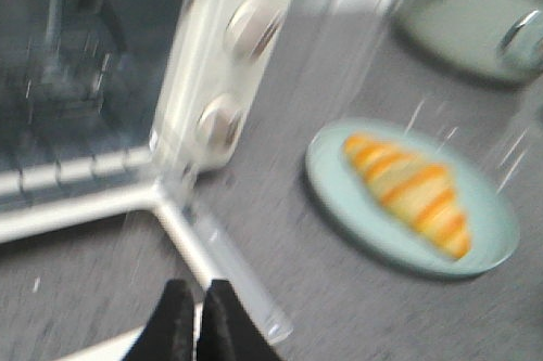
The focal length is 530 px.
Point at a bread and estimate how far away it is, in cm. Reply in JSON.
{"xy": [411, 185], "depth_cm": 47.8}
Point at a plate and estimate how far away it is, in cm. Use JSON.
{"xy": [493, 221], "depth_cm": 51.7}
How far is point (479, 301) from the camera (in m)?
0.434
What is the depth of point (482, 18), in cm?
73.6
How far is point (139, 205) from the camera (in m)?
0.370
